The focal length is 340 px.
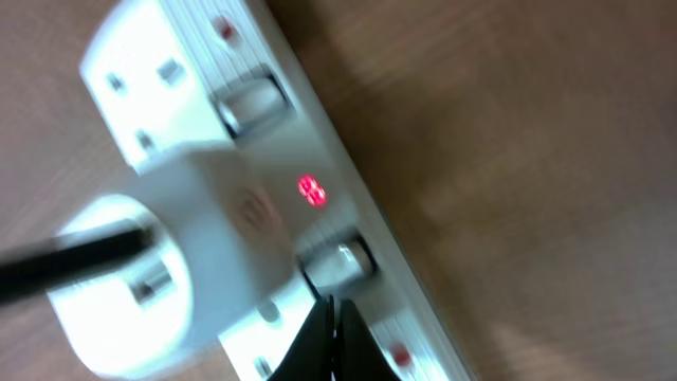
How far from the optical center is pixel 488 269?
105mm

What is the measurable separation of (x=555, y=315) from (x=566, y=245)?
0.071 ft

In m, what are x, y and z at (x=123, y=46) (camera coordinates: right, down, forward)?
(-0.068, -0.046, 0.109)

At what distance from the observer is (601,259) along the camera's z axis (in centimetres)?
9.3

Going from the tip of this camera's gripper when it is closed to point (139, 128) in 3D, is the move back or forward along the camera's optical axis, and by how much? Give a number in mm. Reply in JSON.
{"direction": "forward", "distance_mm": 18}

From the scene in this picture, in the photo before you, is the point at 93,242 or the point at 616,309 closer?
the point at 93,242

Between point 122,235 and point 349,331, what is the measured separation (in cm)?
5.0

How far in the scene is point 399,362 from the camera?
0.319ft

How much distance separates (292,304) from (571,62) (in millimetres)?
101

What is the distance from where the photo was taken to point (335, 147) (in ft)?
0.345

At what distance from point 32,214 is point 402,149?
205mm

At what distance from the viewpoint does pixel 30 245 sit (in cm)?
19.2

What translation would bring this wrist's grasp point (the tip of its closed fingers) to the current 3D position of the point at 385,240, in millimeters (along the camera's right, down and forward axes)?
(15, -19, 8)

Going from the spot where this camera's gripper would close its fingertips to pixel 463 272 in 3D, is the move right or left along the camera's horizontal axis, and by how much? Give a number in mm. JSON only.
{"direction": "right", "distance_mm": 41}

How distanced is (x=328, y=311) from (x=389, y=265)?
0.023m

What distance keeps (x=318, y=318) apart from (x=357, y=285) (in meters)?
0.021

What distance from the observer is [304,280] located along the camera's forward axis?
9.9 centimetres

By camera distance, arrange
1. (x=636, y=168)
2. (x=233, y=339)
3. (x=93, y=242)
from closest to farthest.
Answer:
(x=93, y=242) < (x=636, y=168) < (x=233, y=339)

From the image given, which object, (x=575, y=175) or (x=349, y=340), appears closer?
(x=349, y=340)

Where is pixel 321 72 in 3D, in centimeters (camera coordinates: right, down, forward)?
(-0.5, -3.9, 11.4)

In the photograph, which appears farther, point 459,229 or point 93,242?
point 459,229

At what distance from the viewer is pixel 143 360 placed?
80mm

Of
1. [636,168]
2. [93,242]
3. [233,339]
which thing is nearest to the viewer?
[93,242]

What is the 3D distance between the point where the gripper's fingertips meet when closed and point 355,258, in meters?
0.017

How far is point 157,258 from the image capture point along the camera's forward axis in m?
0.072

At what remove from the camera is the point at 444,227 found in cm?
10.8

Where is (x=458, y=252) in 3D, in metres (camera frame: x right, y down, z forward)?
(0.039, 0.020, 0.107)
